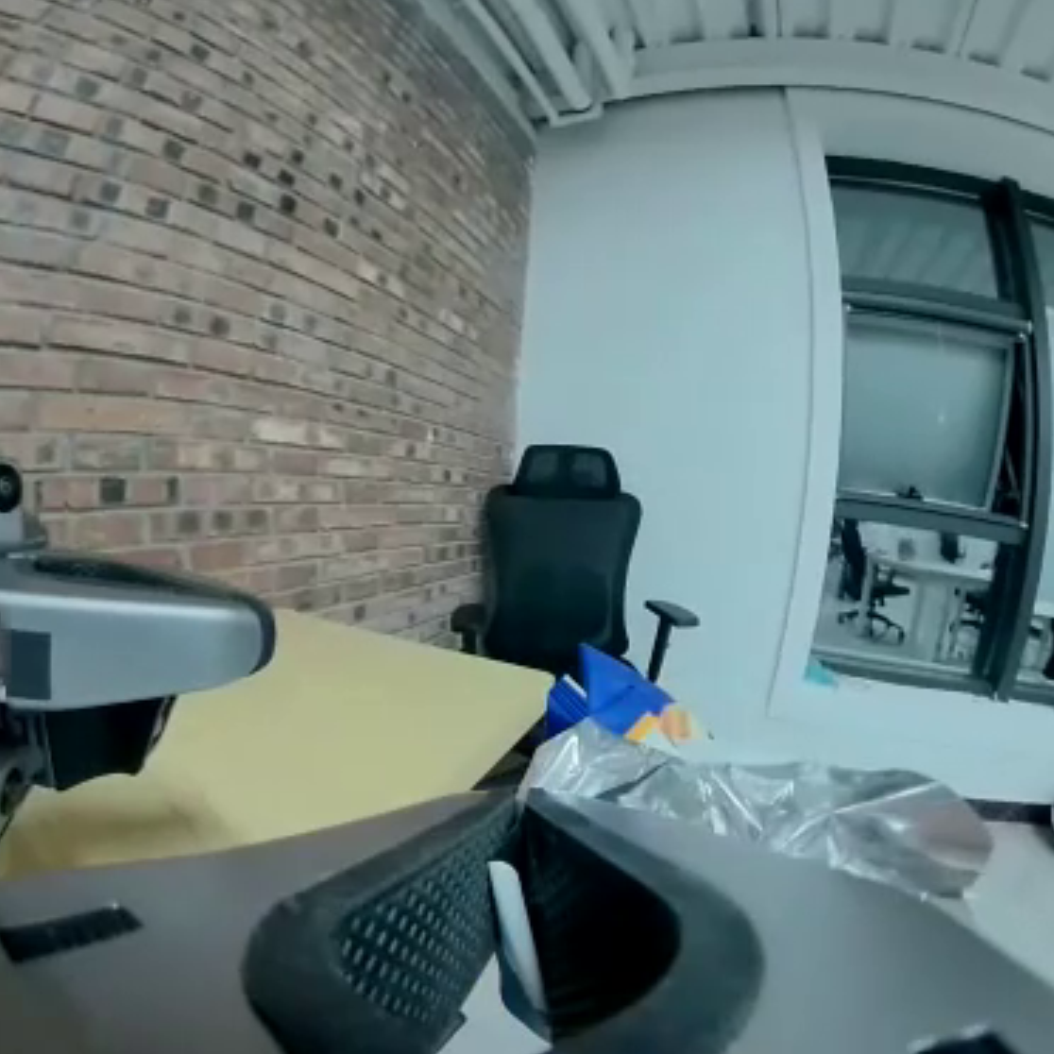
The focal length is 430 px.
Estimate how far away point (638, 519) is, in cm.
141.2
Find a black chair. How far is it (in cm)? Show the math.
Pixel: (565, 562)
Endpoints: (486, 539), (623, 573)
Apparent size = √((623 - 486)² + (573 - 539)²) = 141 px
Real size ≈ 46.9 cm
Depth = focal length × real size / apparent size = 430 × 46.9 / 141 = 143.0 cm
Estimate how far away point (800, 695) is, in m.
1.339
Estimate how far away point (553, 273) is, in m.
1.441
